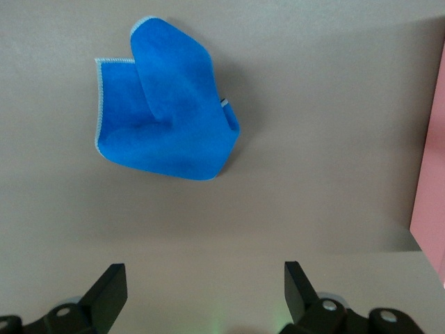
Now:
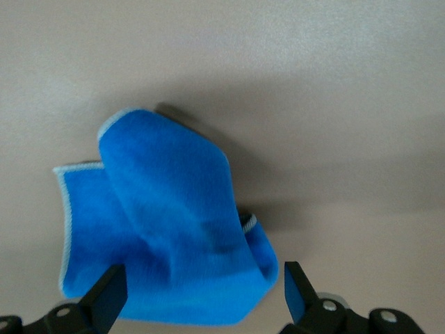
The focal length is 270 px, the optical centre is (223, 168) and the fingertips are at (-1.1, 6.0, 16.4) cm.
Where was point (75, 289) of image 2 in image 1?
[107, 144]
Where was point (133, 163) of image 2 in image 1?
[153, 50]
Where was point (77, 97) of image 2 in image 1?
[114, 8]
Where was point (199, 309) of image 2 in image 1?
[188, 161]
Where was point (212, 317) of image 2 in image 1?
[196, 170]
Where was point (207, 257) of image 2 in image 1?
[196, 109]
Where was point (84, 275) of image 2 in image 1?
[113, 135]
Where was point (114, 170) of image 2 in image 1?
[140, 55]
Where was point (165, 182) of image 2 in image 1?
[173, 62]
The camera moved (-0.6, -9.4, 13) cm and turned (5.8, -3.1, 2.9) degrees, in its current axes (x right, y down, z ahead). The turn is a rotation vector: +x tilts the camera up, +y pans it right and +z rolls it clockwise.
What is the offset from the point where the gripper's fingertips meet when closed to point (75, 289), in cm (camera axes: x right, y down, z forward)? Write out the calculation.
In image 1: (107, 144)
Lens distortion: small
Corrected for the turn = (107, 144) rotated by (-5.8, 3.1, -2.9) degrees = (124, 177)
Shift in y = 177 - 289 = -112 px
Pixels from centre = 177 - 168 = 9 px
Depth = (focal length * move down - pixels from centre * move ahead) / shift = (270 * (-9.4) - 9 * 13) / (-112) = (-2538 - 117) / (-112) = -2655 / (-112) = 23.7 cm
Right of the camera ~ -13.2 cm
Down from the camera ~ 10.8 cm
From the fingertips = (right, down, depth) - fingertips = (-13.2, 10.8, 23.7) - (-1.1, 6.0, 16.4) = (-12.1, 4.8, 7.3) cm
Is that point where the fingertips would close? no
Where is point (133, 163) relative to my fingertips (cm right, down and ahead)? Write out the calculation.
In image 1: (153, 50)
Lens distortion: small
Corrected for the turn = (153, 50) rotated by (-5.8, 3.1, -2.9) degrees = (166, 86)
Shift in y = 86 - 163 = -77 px
Pixels from centre = 86 - 168 = -82 px
Depth = (focal length * move down - pixels from centre * move ahead) / shift = (270 * (-9.4) - (-82) * 13) / (-77) = (-2538 - (-1066)) / (-77) = -1472 / (-77) = 19.1 cm
Right of the camera = (x - centre x) * depth / focal length = (133 - 223) * 19.1 / 270 = -6.4 cm
Down from the camera = (y - centre y) * depth / focal length = (163 - 168) * 19.1 / 270 = -0.4 cm
From the fingertips = (right, down, depth) - fingertips = (-6.4, -0.4, 19.1) - (-1.1, 6.0, 16.4) = (-5.3, -6.4, 2.7) cm
Is that point where the fingertips would close? no
